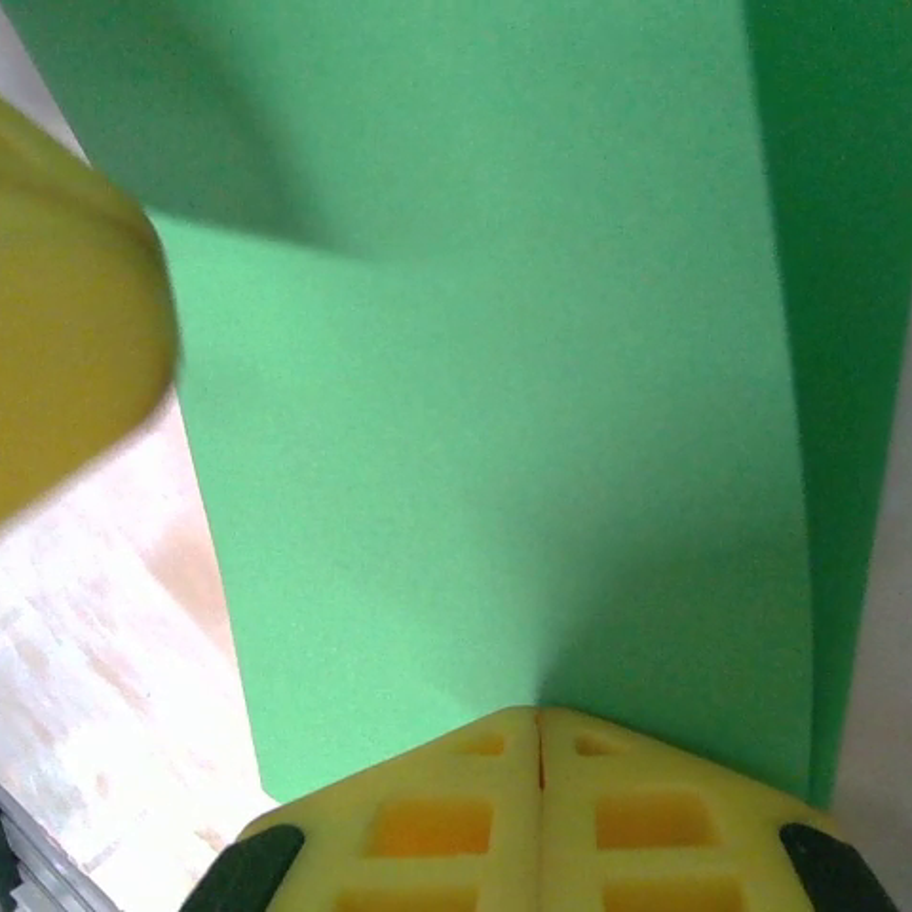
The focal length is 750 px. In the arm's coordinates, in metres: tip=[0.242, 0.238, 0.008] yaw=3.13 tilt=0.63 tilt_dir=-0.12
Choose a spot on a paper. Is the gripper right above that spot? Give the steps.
Paper: pixel (496, 380)
Going straight down, the gripper lands at: (543, 742)
Gap right in the picture ≈ -0.006 m
Gap up in the picture ≈ 0.046 m
Picture right, in the arm's axes = (cos(yaw), sin(yaw)) = (cos(3.13), sin(3.13)) = (-1.000, 0.012)
Picture up, in the arm's axes = (-sin(yaw), cos(yaw)) = (-0.012, -1.000)
Move = gap right × picture right + gap up × picture up = -0.006 × (-1.000, 0.012) + 0.046 × (-0.012, -1.000) = (0.005, -0.046) m
Target = tip + move = (0.242, 0.238) + (0.005, -0.046) = (0.247, 0.192) m
Distance to move = √(0.005² + (-0.046)²) = 0.046 m
Lined up (within 0.02 m)? 0.046 ≥ 0.02, so no
